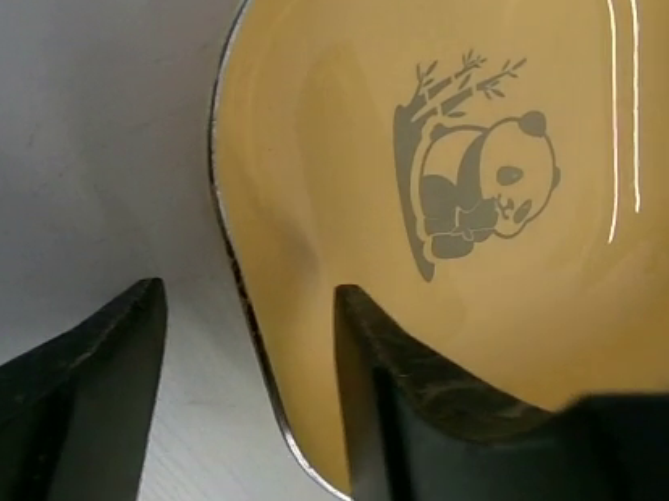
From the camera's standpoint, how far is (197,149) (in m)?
0.140

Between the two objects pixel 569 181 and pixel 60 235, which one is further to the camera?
pixel 569 181

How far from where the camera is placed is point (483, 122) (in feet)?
0.518

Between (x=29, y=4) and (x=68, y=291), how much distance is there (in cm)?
6.2

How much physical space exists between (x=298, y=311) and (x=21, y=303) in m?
0.062

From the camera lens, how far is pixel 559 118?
0.166 meters

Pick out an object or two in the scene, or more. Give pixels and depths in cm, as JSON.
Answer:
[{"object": "yellow plate", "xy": [524, 155], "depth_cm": 16.6}]

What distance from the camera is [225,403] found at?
0.166 meters

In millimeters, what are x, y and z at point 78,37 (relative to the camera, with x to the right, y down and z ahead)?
(-52, -43, 122)

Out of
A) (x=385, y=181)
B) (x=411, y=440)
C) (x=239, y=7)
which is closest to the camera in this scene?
(x=411, y=440)

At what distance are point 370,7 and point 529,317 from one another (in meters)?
0.096

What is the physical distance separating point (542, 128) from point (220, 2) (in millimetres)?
86

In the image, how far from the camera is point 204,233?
0.484 feet

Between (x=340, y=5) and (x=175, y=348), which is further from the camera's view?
(x=175, y=348)

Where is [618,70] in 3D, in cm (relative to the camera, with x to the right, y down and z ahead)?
(7.1, -4.6, 16.5)

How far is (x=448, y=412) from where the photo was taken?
0.076m

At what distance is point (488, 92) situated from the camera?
156 mm

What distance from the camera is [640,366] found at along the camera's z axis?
181 millimetres
